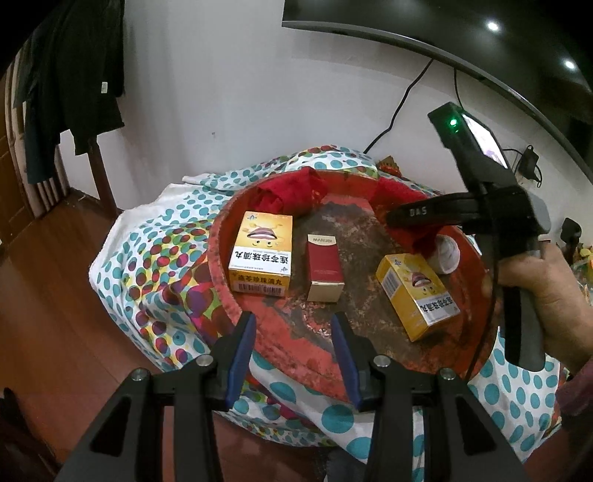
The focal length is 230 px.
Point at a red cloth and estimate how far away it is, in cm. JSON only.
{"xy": [295, 193], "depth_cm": 24.7}
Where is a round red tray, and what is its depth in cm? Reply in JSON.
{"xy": [293, 339], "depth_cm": 17.3}
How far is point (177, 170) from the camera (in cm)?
74.1
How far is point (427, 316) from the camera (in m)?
0.162
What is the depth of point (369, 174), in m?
0.409
